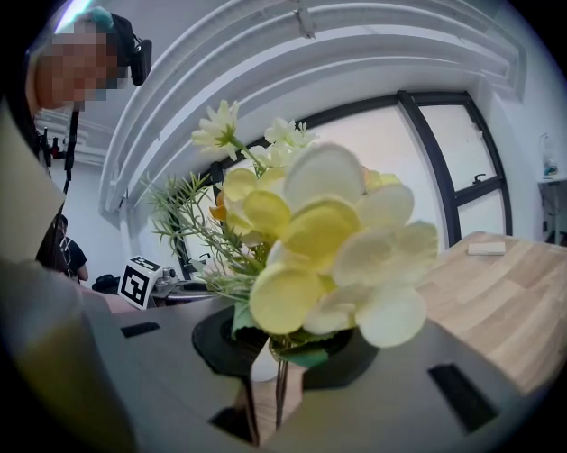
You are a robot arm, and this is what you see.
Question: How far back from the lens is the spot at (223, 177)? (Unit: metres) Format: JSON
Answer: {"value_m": 1.153}

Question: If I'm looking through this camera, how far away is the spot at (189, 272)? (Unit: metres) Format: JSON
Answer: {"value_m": 1.457}

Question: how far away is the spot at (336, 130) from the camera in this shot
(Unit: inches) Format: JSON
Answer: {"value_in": 32.9}

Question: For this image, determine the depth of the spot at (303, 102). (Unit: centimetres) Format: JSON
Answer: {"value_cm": 68.3}

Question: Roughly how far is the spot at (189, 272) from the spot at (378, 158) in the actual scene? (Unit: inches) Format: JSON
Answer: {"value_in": 86.8}

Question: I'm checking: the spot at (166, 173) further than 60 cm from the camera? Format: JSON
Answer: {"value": true}

